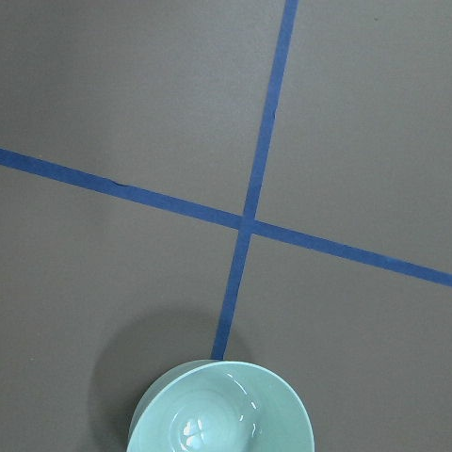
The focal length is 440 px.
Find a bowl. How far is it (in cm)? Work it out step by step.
Position in the image: (207, 405)
Endpoints: (137, 405), (302, 405)
Size in pixels = 302 - 137 = 165 px
Physical size ≈ 10.1 cm
Depth = focal length * physical size / size in pixels = 440 * 10.1 / 165 = 26.9 cm
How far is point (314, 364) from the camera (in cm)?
32.4
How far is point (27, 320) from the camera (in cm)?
27.5
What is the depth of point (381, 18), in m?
0.342
